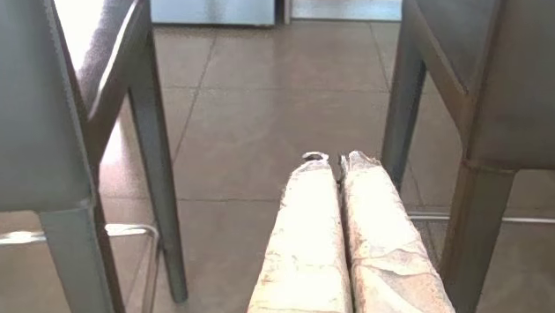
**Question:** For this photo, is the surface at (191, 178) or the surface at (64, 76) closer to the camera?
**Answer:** surface at (64, 76)

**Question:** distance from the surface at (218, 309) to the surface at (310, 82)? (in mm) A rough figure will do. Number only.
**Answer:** 982

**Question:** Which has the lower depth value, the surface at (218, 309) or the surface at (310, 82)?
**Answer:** surface at (218, 309)

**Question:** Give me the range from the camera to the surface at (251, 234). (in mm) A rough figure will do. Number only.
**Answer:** 1190

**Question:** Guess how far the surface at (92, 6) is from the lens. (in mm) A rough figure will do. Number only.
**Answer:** 652

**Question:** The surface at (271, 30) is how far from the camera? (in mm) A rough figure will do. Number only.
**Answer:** 2212

